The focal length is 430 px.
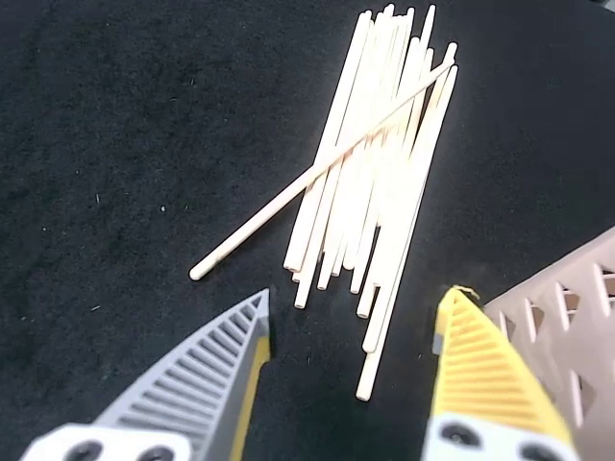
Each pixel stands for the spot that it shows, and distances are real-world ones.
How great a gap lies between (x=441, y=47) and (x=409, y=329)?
202mm

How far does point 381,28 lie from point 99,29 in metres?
0.174

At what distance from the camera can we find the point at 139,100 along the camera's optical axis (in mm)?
236

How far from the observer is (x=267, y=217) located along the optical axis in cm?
20.6

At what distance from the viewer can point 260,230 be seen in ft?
0.691

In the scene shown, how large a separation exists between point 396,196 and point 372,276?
0.157 feet

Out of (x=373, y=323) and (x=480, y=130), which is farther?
(x=480, y=130)

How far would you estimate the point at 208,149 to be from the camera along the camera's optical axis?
0.229 m

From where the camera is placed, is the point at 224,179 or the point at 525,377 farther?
the point at 224,179

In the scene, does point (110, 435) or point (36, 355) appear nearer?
point (110, 435)

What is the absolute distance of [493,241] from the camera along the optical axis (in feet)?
0.759

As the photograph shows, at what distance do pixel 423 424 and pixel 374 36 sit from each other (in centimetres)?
22.9

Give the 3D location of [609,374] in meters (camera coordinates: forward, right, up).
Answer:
(0.111, 0.077, -0.037)

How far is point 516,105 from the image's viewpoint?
0.942 ft

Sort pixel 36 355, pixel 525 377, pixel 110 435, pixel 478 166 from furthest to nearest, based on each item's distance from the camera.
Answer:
pixel 478 166 → pixel 36 355 → pixel 525 377 → pixel 110 435

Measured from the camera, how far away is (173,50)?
258 mm

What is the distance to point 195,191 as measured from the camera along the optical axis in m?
0.215

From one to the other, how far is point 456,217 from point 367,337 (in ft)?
0.291

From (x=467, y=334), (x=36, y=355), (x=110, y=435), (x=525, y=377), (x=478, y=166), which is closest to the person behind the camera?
(x=110, y=435)

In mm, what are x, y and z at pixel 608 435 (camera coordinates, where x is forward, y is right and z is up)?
(106, 74, -51)

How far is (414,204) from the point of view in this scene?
0.224 meters

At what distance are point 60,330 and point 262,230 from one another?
0.095 m

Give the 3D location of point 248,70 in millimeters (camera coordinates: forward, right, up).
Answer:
(261, -35, 96)
